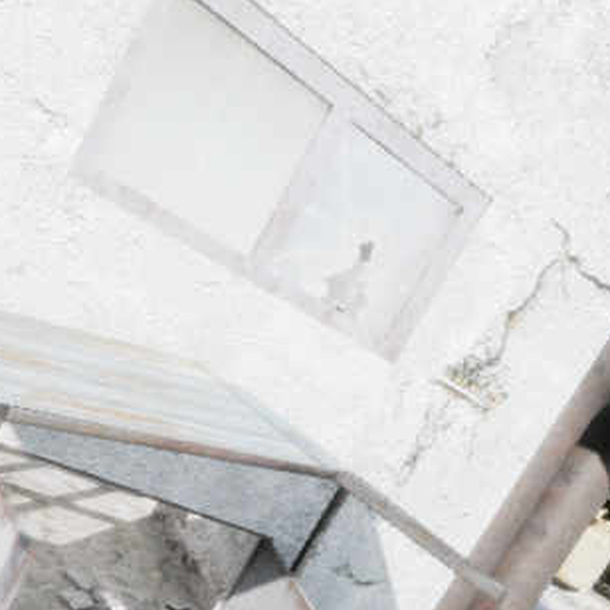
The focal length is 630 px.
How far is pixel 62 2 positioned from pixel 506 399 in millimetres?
4306

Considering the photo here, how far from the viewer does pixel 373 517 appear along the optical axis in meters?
5.13

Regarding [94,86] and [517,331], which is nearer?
[94,86]

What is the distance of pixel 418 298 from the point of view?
4.89 m

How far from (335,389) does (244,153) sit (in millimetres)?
9446

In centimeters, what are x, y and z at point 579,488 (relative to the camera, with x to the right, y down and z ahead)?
(283, 200, 722)

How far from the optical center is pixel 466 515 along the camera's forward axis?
5658 millimetres

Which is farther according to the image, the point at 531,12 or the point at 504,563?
the point at 504,563

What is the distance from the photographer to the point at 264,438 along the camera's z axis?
2.75 meters

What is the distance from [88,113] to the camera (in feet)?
11.2

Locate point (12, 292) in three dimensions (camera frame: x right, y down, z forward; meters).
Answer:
(-1.65, -0.08, 3.38)

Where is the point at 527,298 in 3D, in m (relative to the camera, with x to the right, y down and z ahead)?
(1.65, -0.01, 5.37)

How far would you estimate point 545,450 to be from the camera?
6695 millimetres

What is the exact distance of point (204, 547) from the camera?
8272 millimetres

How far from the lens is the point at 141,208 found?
371 cm

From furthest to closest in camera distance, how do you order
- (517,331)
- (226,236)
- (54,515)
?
(226,236) → (54,515) → (517,331)

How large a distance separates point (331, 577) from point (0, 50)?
4.36m

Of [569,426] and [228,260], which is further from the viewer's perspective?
[569,426]

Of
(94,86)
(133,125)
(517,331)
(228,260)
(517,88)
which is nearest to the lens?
(94,86)

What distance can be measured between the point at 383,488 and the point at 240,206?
8.11 metres

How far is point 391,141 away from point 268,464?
2606mm

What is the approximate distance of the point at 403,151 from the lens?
4.54 m

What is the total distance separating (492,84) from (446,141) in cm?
47
